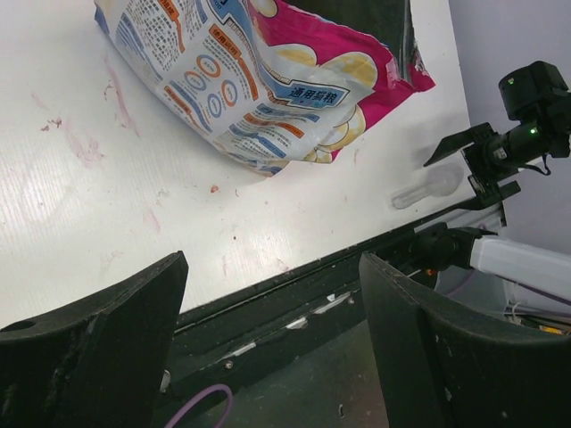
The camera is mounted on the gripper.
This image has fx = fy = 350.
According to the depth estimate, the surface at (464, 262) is 580 millimeters from the camera.
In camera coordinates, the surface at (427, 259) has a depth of 646 millimeters.
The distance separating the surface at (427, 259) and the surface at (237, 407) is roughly 415 millimeters.
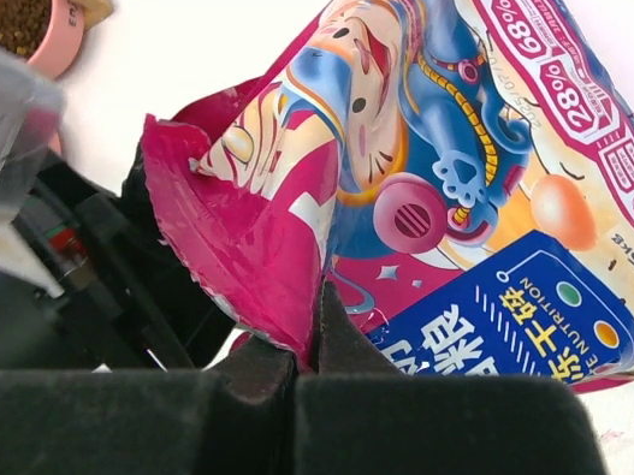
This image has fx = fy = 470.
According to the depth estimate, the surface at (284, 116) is 143 millimeters from the camera.
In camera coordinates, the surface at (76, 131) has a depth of 519 millimeters.
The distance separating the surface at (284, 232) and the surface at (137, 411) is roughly 87 millimeters.
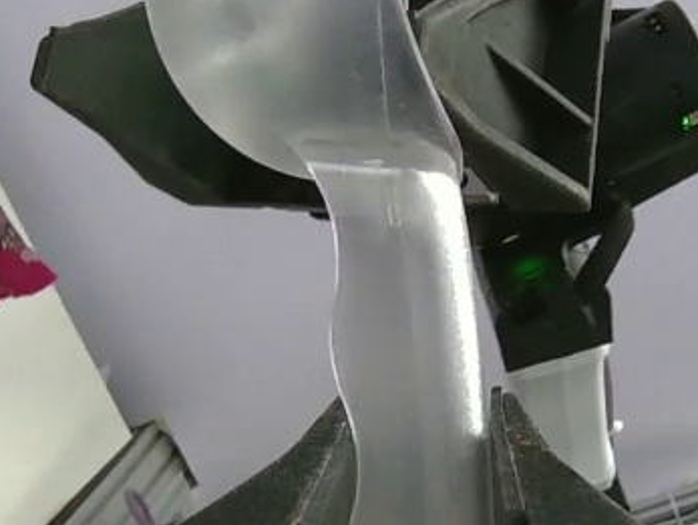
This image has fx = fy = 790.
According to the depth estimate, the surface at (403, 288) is 127 millimeters from the camera.
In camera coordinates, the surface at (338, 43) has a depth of 140 millimeters.
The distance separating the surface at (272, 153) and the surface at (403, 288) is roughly 37 millimeters.
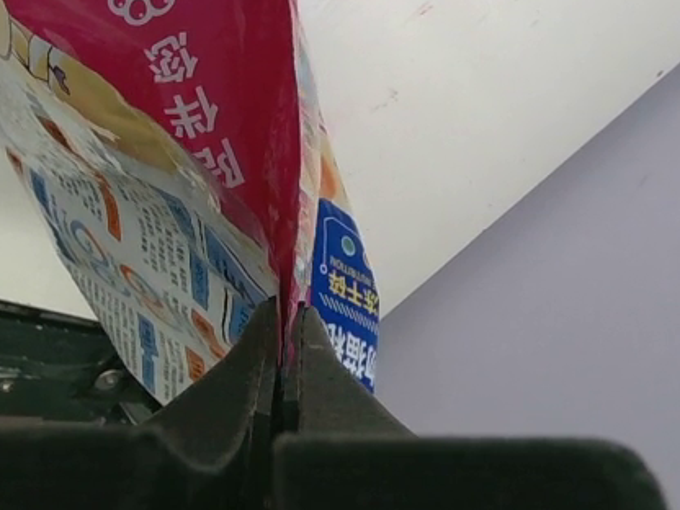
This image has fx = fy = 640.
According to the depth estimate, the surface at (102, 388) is 639 millimeters from the camera.
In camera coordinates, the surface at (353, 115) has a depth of 545 millimeters.
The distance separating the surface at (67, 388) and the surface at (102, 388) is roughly 34 millimeters.
